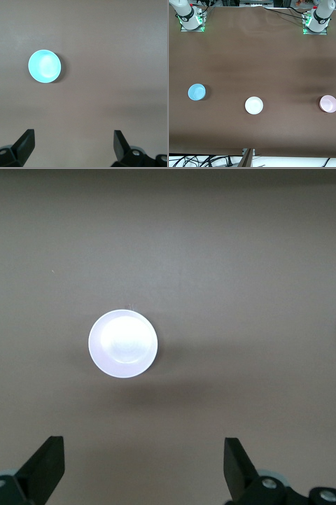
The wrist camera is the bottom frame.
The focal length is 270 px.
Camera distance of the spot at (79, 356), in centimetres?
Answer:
51.0 cm
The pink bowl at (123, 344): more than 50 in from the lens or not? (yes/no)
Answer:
no
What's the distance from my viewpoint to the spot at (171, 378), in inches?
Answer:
20.4 in
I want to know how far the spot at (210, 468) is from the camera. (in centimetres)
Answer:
53.6 cm
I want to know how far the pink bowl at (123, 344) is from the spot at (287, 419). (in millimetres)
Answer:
351 mm
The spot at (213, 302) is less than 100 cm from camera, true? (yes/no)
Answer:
yes
